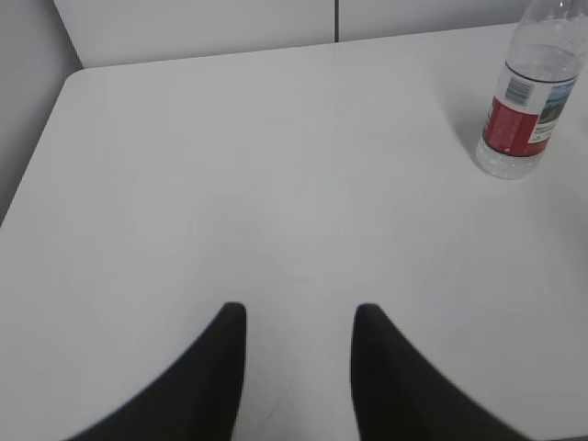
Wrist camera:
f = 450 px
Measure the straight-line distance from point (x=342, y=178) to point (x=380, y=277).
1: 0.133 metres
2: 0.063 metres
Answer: 1
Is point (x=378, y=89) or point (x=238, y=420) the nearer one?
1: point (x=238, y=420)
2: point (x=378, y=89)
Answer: 1
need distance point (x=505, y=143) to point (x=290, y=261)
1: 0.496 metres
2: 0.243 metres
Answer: 2
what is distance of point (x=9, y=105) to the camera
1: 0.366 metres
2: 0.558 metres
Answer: 2
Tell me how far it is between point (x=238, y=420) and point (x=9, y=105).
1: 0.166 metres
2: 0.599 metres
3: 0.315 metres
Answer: 2
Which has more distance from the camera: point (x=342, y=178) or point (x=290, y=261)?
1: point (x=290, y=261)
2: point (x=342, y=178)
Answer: 2
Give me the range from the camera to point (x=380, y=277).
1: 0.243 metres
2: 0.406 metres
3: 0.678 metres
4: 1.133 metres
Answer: 2
